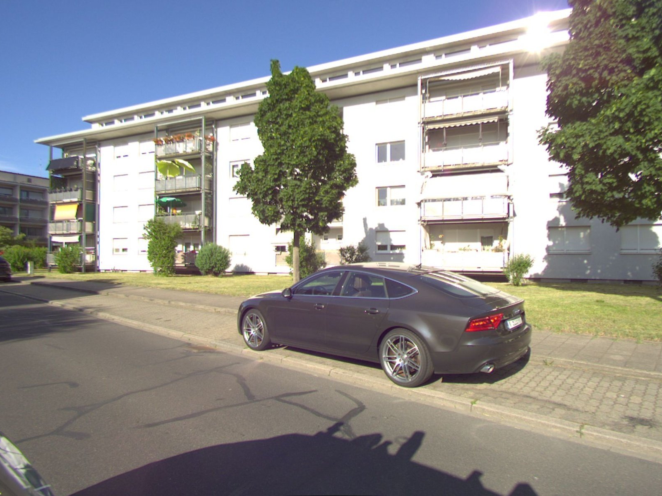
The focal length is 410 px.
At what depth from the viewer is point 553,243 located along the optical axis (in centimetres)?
2211

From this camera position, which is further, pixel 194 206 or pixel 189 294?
pixel 194 206

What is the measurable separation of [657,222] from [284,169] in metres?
11.2

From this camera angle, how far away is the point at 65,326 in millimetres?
10045

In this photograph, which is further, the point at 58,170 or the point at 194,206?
the point at 58,170

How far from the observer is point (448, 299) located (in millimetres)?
4782

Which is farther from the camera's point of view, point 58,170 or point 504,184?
point 58,170

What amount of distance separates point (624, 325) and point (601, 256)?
16.1 meters

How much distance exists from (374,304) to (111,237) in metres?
37.7

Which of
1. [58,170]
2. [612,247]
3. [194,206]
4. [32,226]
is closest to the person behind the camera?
[612,247]

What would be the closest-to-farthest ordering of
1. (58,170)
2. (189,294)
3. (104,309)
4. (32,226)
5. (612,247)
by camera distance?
(104,309), (189,294), (612,247), (58,170), (32,226)

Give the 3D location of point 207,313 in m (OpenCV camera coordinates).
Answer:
(-3.35, 1.74, 11.27)

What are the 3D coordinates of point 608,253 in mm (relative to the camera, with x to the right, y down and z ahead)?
(14134, 275, 20847)

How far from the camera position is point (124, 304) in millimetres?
14382

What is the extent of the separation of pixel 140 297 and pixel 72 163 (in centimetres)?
2792

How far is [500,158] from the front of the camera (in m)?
21.6

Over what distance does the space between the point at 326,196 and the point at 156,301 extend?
265 inches

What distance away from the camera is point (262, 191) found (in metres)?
14.1

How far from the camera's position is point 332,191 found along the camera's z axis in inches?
591

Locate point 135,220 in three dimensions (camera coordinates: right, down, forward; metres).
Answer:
(-16.89, -2.30, 35.87)

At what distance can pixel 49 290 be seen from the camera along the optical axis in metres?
20.6

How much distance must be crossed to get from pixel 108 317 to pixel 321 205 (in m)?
7.42

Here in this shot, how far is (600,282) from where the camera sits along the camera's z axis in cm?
2102
